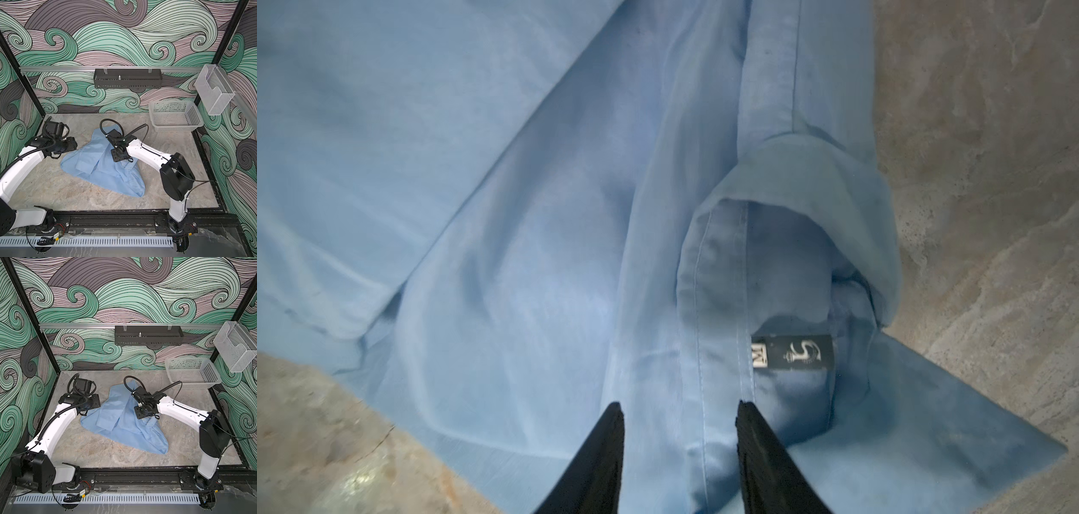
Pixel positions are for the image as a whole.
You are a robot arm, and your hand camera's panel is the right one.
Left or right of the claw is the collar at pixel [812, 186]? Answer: right
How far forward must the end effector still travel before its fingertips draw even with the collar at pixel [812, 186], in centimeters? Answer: 4.9
